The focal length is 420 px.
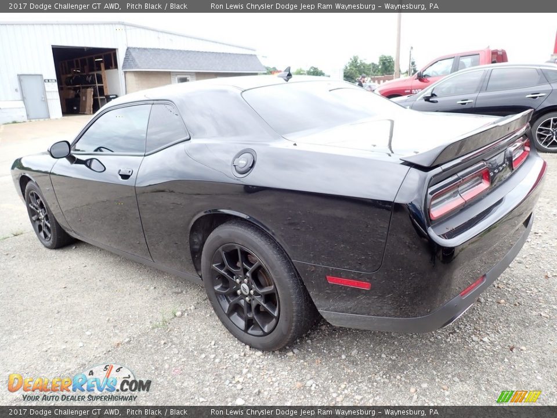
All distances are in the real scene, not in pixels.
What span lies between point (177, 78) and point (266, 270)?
92.8ft

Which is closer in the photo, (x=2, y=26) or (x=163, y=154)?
(x=163, y=154)

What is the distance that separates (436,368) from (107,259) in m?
3.09

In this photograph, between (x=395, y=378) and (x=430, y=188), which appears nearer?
(x=430, y=188)

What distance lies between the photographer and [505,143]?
231 centimetres

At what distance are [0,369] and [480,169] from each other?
9.57ft

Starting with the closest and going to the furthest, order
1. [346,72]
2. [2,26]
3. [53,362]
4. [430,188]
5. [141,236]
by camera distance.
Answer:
[430,188] → [53,362] → [141,236] → [2,26] → [346,72]

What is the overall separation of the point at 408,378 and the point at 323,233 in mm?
922

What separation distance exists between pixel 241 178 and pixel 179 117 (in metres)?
0.81

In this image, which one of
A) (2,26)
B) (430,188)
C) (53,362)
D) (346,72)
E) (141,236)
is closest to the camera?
(430,188)

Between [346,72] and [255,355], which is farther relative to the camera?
[346,72]

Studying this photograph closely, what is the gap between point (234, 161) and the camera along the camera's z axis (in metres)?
2.34

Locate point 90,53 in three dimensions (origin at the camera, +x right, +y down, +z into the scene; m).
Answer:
(-12.67, -10.48, 28.22)

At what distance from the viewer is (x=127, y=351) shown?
2.59m

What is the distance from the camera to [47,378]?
2.41 metres

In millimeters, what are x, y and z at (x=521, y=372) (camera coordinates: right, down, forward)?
(1242, 835, 2145)

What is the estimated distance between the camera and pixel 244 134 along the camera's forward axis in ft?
7.98

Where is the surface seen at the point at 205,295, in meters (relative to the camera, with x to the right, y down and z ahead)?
(-0.57, 0.67, 3.24)

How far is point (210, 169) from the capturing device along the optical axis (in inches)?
95.6

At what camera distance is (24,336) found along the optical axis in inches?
111

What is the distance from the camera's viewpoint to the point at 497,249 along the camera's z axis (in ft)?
7.06

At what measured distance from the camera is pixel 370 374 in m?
2.25

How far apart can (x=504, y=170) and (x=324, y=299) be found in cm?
123
